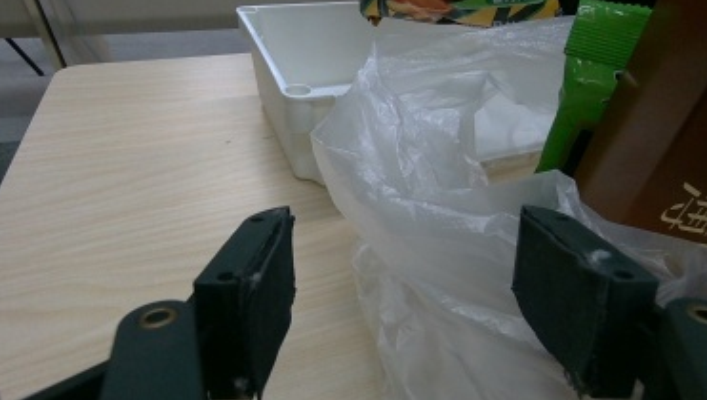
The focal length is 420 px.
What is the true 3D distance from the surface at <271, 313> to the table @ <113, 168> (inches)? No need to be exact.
11
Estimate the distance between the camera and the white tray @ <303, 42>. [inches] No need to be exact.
16
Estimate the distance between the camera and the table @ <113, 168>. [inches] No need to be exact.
13
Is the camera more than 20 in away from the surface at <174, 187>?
Nope.
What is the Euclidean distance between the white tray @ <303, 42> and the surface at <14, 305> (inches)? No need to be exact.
12
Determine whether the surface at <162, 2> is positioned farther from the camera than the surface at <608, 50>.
Yep.
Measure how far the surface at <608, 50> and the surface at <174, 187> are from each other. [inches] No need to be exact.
11
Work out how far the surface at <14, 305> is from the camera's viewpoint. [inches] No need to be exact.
9
